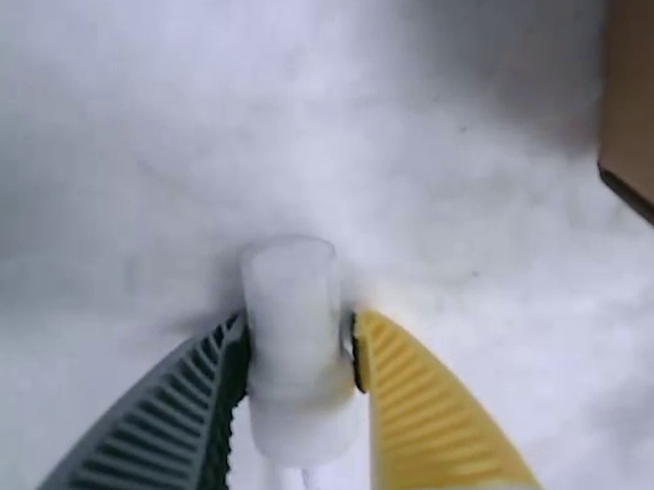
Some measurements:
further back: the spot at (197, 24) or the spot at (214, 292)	The spot at (214, 292)
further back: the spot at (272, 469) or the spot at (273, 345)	The spot at (272, 469)
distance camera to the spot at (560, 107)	11 centimetres
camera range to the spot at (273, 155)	11 centimetres
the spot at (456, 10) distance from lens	10 centimetres
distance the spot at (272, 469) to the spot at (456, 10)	12 centimetres
